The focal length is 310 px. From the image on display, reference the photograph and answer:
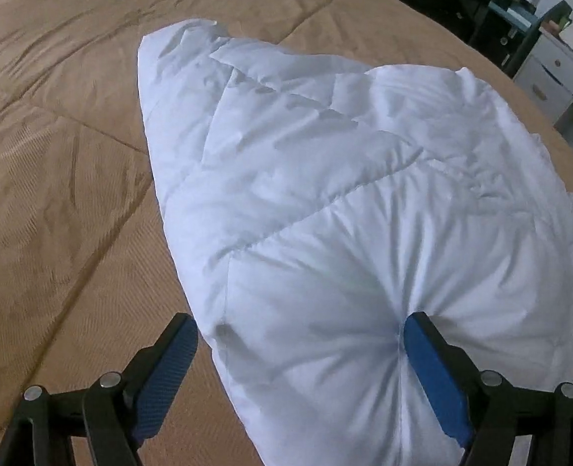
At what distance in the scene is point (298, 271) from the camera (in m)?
0.130

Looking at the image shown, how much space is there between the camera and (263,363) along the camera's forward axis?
0.385 ft

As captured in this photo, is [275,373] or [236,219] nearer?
[275,373]

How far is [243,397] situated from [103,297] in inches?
4.96

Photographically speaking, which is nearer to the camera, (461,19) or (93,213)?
(93,213)

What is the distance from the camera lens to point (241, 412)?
0.375ft

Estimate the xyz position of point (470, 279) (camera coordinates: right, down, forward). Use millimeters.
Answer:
(86, 22, 124)

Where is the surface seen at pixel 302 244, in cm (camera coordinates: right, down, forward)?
(0.7, 0.5, 13.6)

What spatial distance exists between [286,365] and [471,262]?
97 millimetres

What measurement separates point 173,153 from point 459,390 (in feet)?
0.611

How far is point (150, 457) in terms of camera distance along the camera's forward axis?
0.122 meters

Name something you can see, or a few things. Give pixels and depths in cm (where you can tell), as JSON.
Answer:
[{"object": "tan bedspread", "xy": [39, 138]}, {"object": "white puffy quilted jacket", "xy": [356, 208], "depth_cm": 14.1}]

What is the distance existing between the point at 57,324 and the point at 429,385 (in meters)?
0.216

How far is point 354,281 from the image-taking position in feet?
0.417

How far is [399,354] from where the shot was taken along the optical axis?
114 millimetres

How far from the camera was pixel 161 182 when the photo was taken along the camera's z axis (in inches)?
7.01

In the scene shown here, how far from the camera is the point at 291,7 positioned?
0.533m

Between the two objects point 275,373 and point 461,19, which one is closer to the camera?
point 275,373
